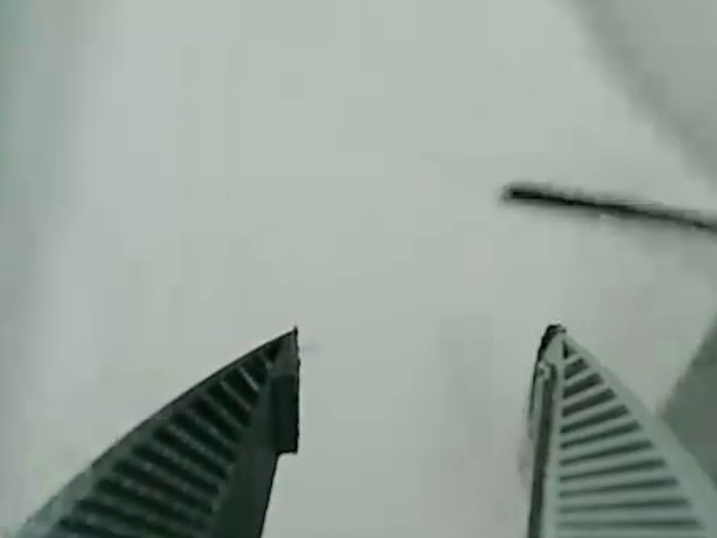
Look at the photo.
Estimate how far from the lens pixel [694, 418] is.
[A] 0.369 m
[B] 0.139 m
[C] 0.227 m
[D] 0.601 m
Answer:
C
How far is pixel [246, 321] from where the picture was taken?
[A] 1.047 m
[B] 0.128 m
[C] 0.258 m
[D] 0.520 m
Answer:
C
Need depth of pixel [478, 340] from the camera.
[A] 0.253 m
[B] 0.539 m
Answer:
A
